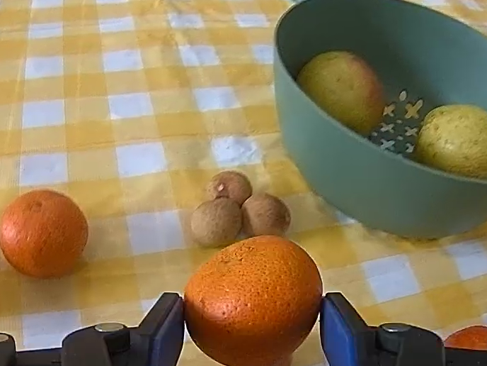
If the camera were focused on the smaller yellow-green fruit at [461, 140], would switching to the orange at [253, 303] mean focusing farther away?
No.
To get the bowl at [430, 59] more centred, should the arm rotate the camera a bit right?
Yes.
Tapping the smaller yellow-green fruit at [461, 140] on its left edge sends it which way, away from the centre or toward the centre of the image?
Away from the centre.
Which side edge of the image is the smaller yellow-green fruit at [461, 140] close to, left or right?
Right.
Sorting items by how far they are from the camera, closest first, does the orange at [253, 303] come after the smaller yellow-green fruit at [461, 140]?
No.
